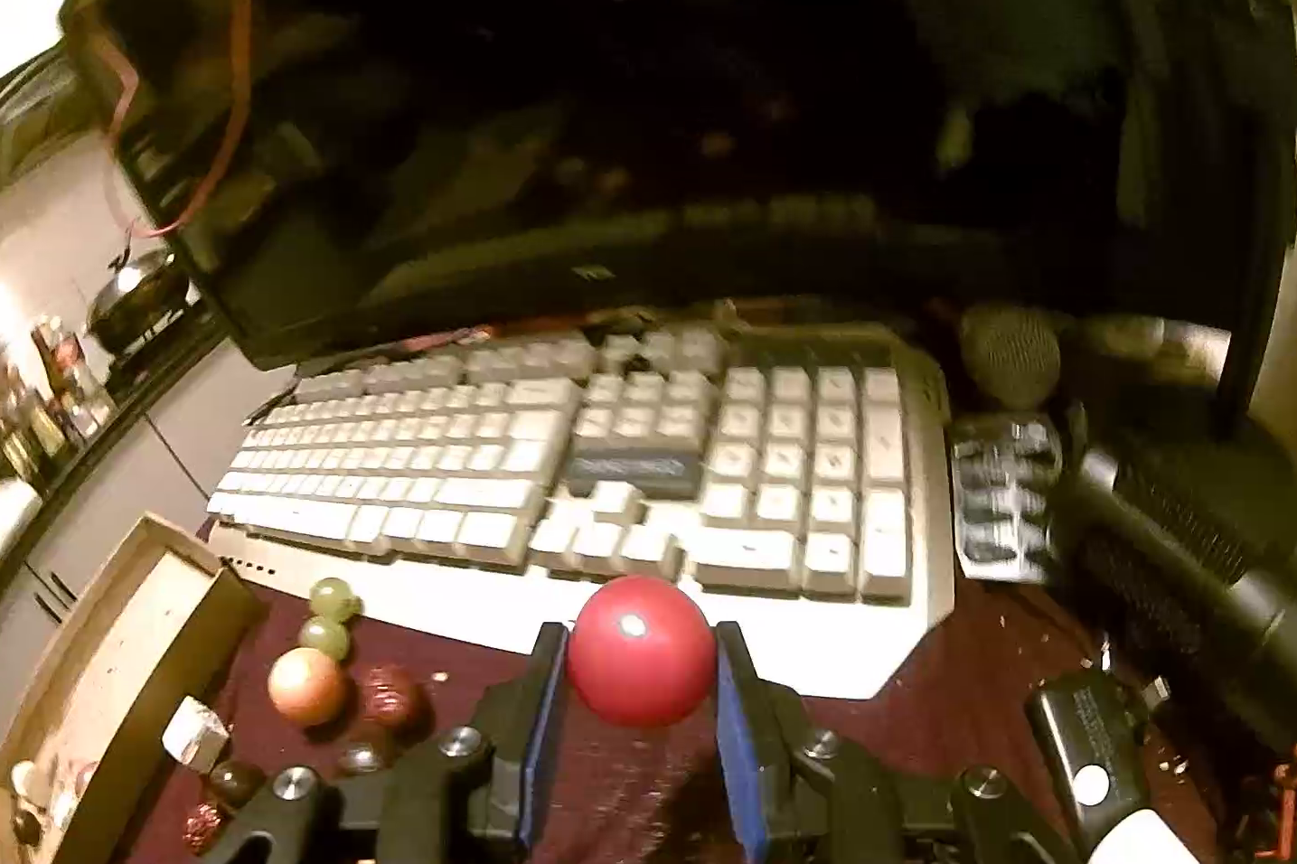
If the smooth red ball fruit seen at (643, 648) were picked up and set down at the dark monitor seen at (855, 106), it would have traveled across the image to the right.
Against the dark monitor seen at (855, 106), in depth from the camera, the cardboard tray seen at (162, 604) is farther.
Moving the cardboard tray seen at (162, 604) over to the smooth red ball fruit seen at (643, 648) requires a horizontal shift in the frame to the right.
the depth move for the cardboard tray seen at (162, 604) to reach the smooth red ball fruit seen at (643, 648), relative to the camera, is closer
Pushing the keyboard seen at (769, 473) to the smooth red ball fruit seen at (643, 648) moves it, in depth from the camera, closer
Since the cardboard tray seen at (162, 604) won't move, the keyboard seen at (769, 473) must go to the left in the image to meet it.
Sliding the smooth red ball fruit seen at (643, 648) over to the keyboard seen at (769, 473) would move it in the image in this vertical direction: up.
